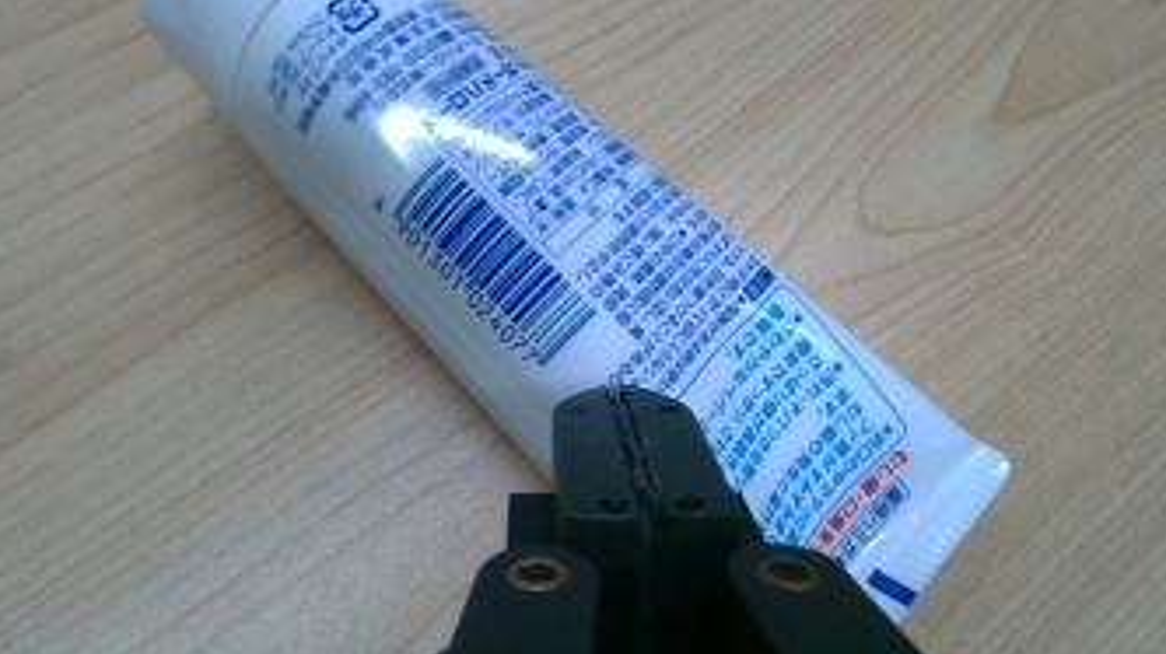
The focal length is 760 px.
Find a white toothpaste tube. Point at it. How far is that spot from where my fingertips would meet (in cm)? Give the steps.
Where the fingertips would meet: pixel (604, 453), depth ≈ 11.2 cm
White toothpaste tube: pixel (575, 285), depth ≈ 10.9 cm
Ahead = object depth - fingertip depth = 10.9 - 11.2 = -0.3 cm
Right of the fingertips ≈ -0.4 cm
Down from the fingertips ≈ -2.4 cm
Straight-line distance = √(ahead² + right² + down²) = √((-0.3)² + (-0.4)² + (-2.4)²) = 2.5 cm
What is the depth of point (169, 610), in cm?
11.5
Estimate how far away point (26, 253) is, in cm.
13.4
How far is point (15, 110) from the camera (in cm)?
14.4
